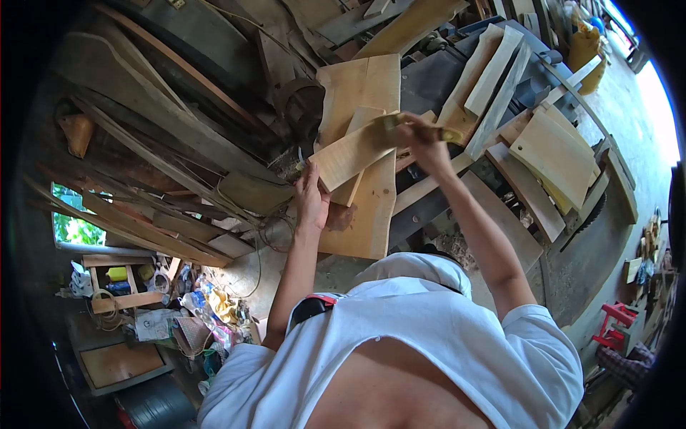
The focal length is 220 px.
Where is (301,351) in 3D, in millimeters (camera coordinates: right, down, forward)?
(-47, 130, 180)

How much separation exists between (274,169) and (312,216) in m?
1.29

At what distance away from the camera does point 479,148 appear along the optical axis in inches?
18.02

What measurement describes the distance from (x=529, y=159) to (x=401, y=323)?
0.47 meters

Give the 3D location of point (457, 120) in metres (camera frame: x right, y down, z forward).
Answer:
(0.278, -0.246, 0.476)

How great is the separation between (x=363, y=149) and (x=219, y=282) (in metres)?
1.83

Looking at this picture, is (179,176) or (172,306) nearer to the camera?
(179,176)

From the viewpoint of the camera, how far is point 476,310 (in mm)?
169

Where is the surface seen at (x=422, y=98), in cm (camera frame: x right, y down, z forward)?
(20.2, -32.6, 52.0)

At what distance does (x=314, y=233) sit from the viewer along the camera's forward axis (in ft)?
1.27

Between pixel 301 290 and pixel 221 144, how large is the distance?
3.124 feet

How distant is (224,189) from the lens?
1.14m

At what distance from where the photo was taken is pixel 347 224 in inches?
20.51

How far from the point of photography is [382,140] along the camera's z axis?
1.373 ft

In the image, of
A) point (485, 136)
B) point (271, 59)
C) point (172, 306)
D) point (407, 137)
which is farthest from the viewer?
point (172, 306)

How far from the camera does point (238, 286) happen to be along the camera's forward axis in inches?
63.65

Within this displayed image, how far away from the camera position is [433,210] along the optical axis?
508mm

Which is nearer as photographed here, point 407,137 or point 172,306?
point 407,137

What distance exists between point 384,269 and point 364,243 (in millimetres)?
103

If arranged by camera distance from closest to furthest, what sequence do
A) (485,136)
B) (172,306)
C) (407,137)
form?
(407,137), (485,136), (172,306)

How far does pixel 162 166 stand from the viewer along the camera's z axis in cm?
87.2

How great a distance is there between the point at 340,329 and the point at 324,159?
31.3 centimetres
